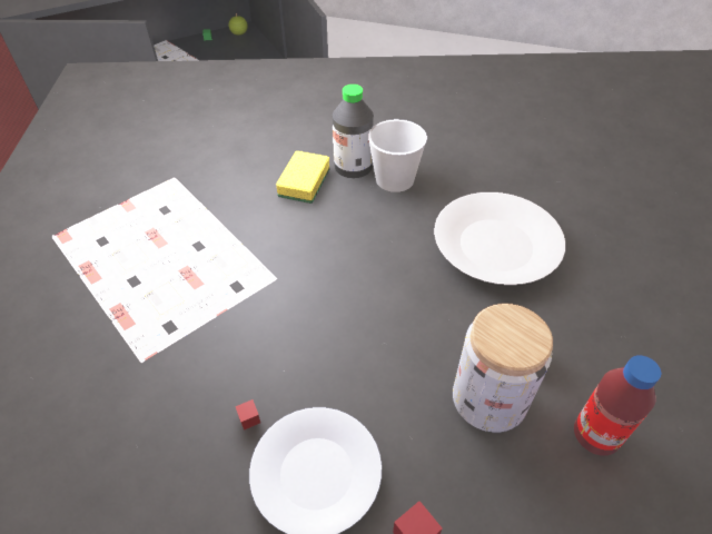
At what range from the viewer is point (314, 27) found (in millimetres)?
1461

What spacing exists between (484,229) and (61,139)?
2.529ft

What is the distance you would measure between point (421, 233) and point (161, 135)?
1.714 ft

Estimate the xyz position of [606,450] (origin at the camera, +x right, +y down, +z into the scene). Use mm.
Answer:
(274, 200, 610)

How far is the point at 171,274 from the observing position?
802 millimetres

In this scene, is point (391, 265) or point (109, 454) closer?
point (109, 454)

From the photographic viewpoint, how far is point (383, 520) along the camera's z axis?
1.897 ft

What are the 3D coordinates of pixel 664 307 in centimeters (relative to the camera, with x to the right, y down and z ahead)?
(41.8, 5.5, 75.7)

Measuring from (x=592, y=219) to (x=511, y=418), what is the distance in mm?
404

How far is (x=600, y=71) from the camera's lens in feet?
3.812

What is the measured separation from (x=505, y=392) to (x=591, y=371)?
0.620 feet

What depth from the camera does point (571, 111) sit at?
1.066 meters

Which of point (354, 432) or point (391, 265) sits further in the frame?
point (391, 265)

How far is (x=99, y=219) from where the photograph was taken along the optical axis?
0.877 metres

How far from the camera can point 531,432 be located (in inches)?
25.22

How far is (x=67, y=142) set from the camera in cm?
101.1

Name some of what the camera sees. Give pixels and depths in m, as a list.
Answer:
- plate (315, 472): 0.607 m
- bottle (353, 134): 0.874 m
